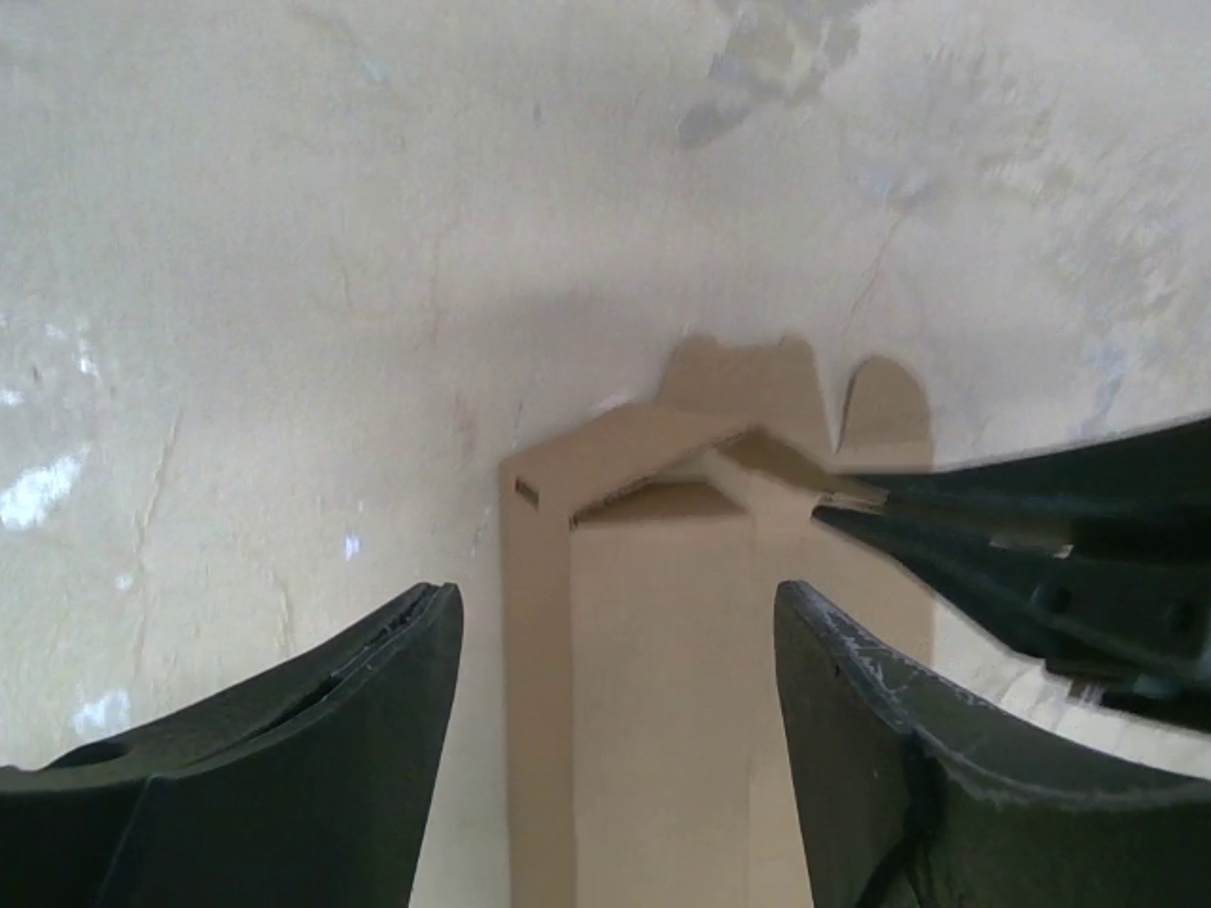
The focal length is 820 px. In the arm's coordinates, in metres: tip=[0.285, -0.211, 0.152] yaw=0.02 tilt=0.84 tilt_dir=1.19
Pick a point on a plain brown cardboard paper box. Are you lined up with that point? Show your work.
Plain brown cardboard paper box: pixel (659, 530)
Spot straight below the gripper: (466, 505)
Error right in the image ≈ 0.028 m
Error up in the image ≈ 0.004 m
Image right, in the arm's axes = (cos(yaw), sin(yaw)) = (cos(0.02), sin(0.02)) = (1.000, 0.020)
Image up, in the arm's axes = (-sin(yaw), cos(yaw)) = (-0.020, 1.000)
Move = error right · image right + error up · image up = 0.028 · (1.000, 0.020) + 0.004 · (-0.020, 1.000) = (0.028, 0.005) m
Goal = tip + move = (0.285, -0.211) + (0.028, 0.005) = (0.313, -0.206) m
Length of the move = √(0.028² + 0.005²) = 0.028 m
Lined up (within 0.02 m)? 0.028 ≥ 0.02, so no
